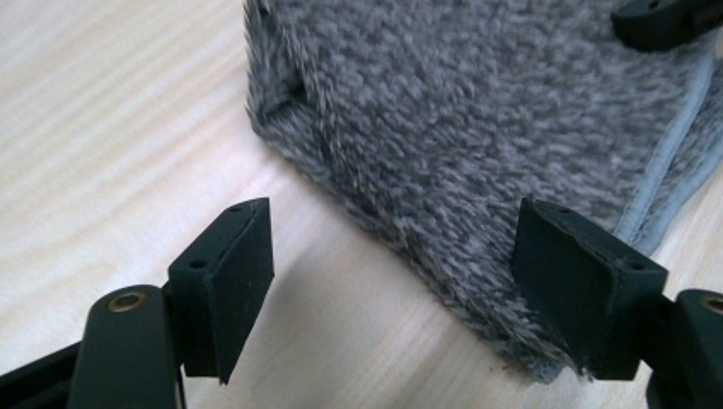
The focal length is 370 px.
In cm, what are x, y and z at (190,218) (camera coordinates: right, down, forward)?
(-5.6, 0.5, 12.1)

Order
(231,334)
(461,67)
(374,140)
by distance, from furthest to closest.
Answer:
(461,67) > (374,140) > (231,334)

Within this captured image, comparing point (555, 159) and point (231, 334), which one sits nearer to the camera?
point (231, 334)

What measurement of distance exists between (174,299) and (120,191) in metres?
0.080

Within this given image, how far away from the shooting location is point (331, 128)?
0.104 m

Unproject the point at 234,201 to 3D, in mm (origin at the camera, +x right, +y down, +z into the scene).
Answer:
(-42, -1, 123)

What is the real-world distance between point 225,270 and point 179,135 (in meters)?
0.085

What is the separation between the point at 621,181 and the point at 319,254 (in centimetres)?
9.2

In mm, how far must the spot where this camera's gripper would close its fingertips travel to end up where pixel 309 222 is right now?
28

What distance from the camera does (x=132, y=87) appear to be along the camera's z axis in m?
0.142

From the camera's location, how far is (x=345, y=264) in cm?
11.5

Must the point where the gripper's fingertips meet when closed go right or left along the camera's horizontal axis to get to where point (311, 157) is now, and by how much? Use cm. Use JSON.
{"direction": "left", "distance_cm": 2.5}

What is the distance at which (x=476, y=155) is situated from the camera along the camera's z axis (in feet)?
0.366

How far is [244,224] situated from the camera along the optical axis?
0.078m

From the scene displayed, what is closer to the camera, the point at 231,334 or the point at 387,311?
the point at 231,334

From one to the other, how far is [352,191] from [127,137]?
89 millimetres

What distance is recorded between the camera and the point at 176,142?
0.132m

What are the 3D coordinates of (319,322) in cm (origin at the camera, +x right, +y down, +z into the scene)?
(-1.2, 3.5, 10.8)

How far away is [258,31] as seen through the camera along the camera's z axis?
0.104 meters

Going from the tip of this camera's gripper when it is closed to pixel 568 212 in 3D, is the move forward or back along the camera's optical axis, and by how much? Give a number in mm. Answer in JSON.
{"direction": "back", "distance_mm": 28}

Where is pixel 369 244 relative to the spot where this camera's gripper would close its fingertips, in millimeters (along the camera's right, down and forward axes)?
(-7, 5, 3)

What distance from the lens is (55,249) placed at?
0.116 metres

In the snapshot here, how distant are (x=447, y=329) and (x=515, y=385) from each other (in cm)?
2.3

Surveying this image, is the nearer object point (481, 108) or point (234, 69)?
point (481, 108)

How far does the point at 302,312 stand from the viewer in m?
0.109

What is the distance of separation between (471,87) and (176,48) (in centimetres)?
11.8

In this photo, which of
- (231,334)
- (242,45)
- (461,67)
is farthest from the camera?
(242,45)
